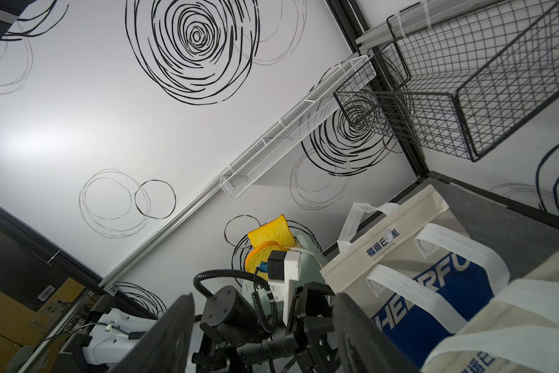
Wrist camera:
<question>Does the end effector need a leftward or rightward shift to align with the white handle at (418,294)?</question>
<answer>right</answer>
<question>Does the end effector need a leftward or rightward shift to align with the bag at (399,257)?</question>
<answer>right</answer>
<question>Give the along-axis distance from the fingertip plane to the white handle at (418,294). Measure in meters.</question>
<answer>0.104</answer>
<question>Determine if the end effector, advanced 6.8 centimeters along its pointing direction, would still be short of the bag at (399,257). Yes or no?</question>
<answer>Yes.</answer>
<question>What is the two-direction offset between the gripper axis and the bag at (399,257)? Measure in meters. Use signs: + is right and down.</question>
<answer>0.186, 0.130</answer>
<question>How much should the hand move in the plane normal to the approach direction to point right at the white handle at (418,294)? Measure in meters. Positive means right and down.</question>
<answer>0.178, 0.130</answer>
